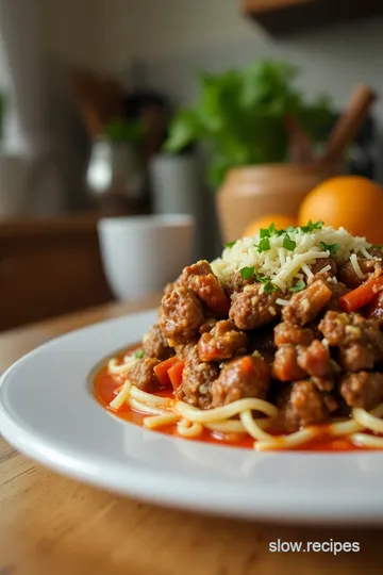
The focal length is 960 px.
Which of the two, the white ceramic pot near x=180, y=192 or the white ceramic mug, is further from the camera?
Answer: the white ceramic pot
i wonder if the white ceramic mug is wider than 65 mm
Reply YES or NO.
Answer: YES
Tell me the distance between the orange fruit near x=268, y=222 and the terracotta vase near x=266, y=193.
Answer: 127 mm
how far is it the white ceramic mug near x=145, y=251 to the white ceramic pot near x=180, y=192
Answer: 319 mm
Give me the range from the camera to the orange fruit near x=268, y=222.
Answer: 817 mm
